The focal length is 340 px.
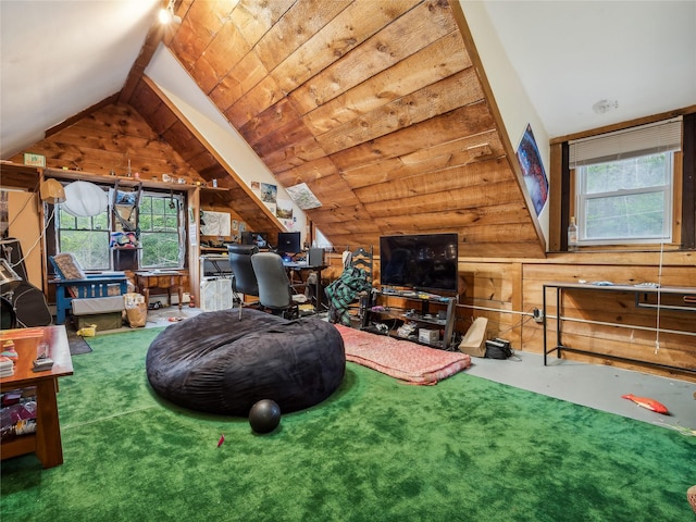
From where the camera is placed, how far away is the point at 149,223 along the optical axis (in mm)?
5688

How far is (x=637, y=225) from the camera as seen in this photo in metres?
2.95

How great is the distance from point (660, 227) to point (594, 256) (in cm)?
53

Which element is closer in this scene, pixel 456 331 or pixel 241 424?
pixel 241 424

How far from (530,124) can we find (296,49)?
2119mm

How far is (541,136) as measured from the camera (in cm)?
313

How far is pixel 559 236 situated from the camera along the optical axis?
3340mm

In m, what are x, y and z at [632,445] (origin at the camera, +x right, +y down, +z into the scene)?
(1.41, 0.91, 1.67)

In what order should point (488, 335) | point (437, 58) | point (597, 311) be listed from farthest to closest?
point (488, 335) → point (597, 311) → point (437, 58)

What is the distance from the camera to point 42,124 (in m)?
3.95

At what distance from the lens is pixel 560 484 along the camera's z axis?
54.4 inches

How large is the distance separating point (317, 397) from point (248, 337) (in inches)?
22.6

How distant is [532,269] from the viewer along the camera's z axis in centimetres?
328

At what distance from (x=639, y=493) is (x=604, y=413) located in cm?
77

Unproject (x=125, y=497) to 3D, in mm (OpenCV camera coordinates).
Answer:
(-849, 903, 1286)

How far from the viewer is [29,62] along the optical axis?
2283mm

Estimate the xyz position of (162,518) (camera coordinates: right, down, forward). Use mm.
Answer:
(-653, 906, 1187)

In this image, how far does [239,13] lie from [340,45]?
1.00 m

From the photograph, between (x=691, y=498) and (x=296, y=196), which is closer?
(x=691, y=498)

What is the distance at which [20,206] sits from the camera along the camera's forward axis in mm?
4164

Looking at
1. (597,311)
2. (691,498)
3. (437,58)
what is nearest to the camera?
(691,498)

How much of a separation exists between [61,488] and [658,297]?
3692 millimetres
